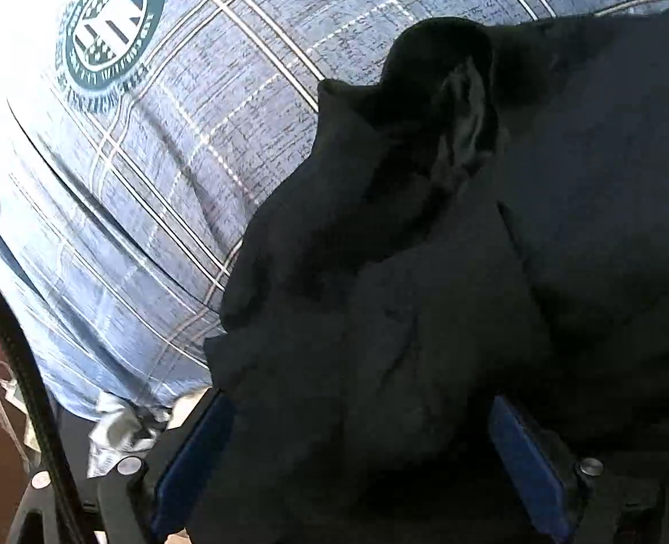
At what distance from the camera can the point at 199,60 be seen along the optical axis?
0.665ft

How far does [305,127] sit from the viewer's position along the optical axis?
220mm

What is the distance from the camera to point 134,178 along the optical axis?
24.4cm

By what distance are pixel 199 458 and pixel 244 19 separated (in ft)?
0.82

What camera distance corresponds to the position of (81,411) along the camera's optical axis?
0.39 meters

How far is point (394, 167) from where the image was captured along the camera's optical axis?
194mm

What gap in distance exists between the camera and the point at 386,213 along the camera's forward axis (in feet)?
0.66

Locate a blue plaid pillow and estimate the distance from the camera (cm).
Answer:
(184, 151), 23.2 cm

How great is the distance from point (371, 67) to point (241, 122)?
0.307 ft

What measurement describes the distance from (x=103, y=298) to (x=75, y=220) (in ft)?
0.27

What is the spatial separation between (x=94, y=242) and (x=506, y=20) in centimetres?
37.5

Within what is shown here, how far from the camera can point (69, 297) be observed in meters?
0.30

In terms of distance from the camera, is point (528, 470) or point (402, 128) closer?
point (528, 470)

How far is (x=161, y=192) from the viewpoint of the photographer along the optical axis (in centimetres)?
24.7

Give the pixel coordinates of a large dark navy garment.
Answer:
(539, 254)

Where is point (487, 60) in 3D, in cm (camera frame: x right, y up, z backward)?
(8.5, 12.4, -16.3)

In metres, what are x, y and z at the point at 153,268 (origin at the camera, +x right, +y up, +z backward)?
(-0.158, 0.005, -0.278)

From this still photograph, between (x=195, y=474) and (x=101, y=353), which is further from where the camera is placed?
(x=101, y=353)

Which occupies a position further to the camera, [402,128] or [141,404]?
[141,404]
